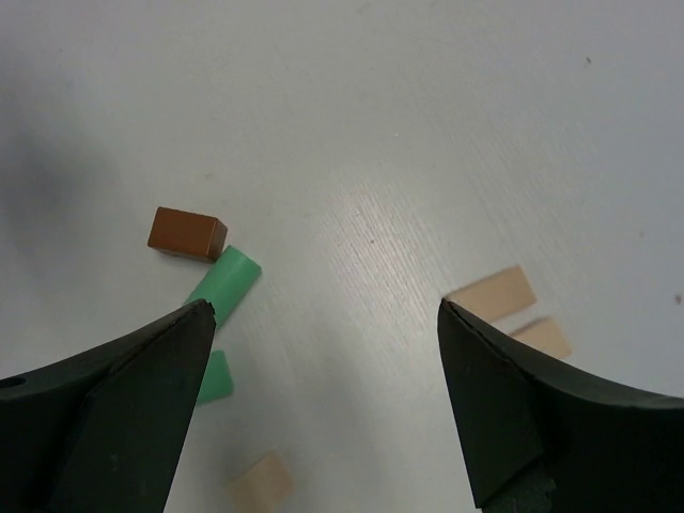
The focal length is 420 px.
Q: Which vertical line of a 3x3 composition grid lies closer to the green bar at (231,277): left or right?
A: left
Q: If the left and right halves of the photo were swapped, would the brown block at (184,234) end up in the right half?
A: yes
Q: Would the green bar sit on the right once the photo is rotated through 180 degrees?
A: yes
